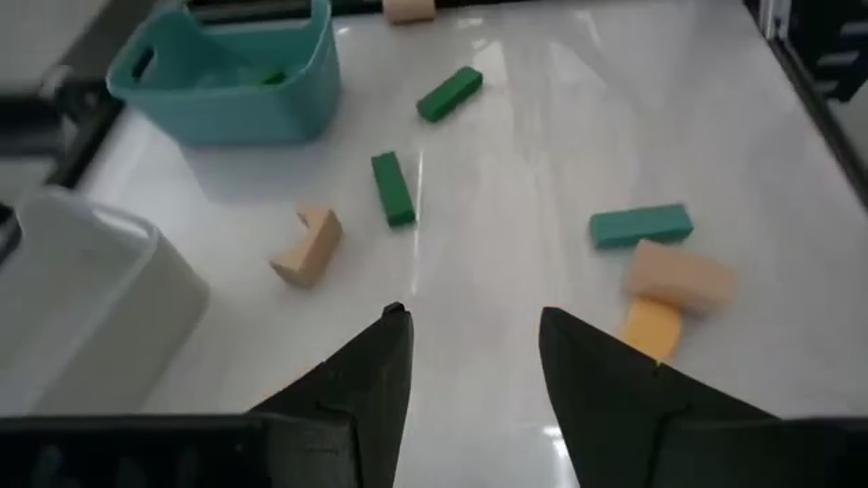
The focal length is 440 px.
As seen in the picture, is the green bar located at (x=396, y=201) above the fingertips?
Yes.
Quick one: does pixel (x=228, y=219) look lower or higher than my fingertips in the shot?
Higher.
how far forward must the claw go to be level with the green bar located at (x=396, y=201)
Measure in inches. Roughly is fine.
11 in.
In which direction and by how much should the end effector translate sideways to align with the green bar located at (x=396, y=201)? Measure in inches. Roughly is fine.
Left by 2 in.
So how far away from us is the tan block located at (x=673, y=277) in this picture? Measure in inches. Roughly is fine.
12 in.
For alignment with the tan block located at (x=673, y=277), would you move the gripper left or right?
Right.
